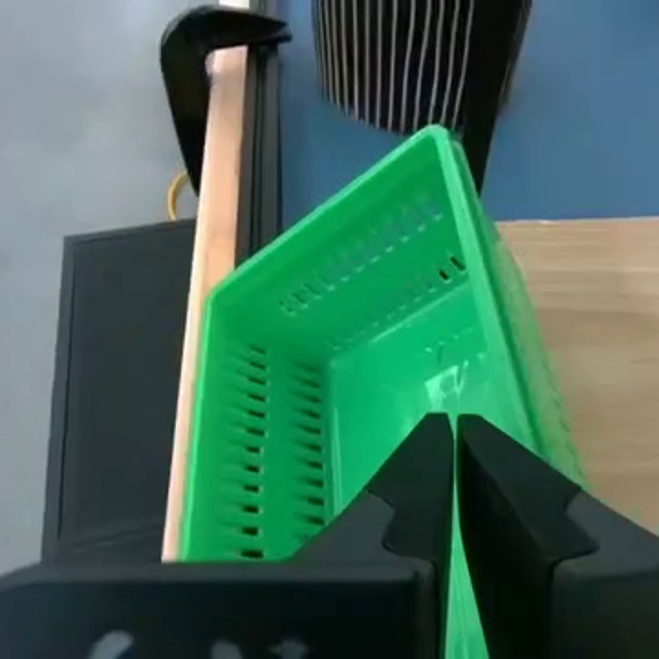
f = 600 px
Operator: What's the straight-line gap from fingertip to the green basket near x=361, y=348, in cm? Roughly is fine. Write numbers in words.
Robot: Eleven centimetres
